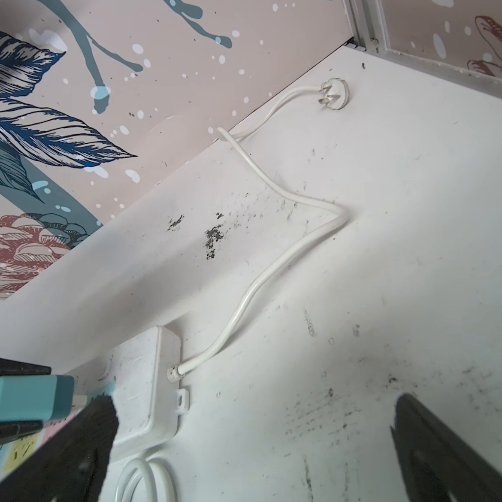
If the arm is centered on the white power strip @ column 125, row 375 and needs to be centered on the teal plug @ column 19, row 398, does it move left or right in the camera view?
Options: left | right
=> left
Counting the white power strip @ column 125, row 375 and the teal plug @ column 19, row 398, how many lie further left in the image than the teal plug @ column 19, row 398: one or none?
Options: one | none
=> none
